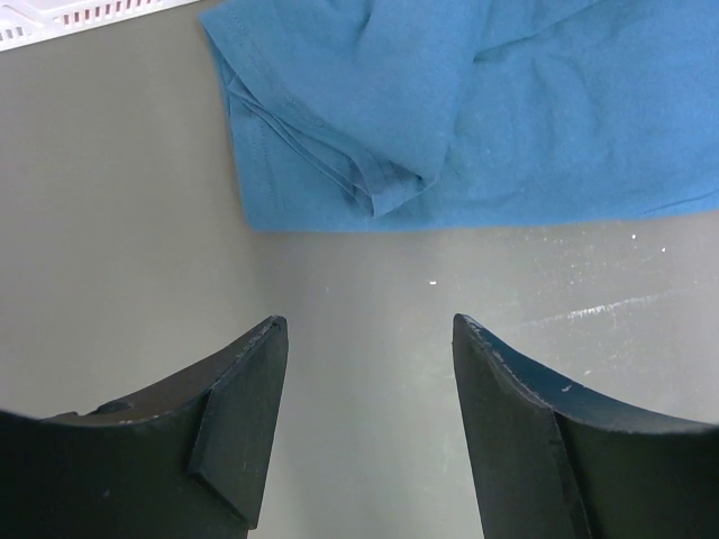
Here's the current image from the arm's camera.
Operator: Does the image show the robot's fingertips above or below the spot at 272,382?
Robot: Above.
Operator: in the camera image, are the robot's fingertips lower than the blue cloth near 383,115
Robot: Yes.
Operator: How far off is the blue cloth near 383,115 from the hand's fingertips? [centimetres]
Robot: 13.7 centimetres.
